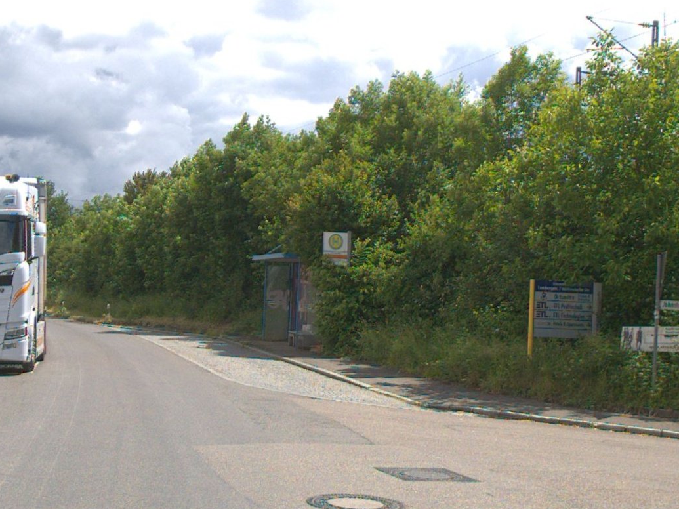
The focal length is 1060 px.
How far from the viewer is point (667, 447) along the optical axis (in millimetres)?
14569

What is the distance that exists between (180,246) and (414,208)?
25.3 metres

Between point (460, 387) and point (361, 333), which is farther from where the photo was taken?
point (361, 333)

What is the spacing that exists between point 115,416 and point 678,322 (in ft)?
34.7

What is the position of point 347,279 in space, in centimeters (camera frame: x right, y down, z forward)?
(21, 70, 3051)

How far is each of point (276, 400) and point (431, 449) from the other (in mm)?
5717

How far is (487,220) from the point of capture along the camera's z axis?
2539 cm

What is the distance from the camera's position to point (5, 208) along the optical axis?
828 inches

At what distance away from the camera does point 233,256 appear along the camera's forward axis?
46.3 metres

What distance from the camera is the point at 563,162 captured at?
2338cm

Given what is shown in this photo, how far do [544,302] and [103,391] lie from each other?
8.75m

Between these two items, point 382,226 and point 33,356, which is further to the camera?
point 382,226

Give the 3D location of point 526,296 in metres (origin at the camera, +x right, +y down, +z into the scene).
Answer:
(3.92, 0.85, 22.85)

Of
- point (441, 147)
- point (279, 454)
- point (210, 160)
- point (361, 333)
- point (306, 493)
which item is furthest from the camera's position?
point (210, 160)

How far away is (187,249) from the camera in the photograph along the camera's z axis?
48.0 metres

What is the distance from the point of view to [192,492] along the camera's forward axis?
8.61 metres

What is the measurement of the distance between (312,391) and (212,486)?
1079cm

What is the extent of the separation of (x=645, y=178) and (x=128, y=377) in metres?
11.4

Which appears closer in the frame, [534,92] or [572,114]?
[572,114]

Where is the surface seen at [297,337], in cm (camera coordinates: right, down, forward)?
(-128, 241, 3234)

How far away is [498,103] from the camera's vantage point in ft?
86.7

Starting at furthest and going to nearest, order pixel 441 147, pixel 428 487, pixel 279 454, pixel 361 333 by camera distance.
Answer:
pixel 441 147 > pixel 361 333 > pixel 279 454 > pixel 428 487

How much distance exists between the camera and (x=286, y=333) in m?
37.4
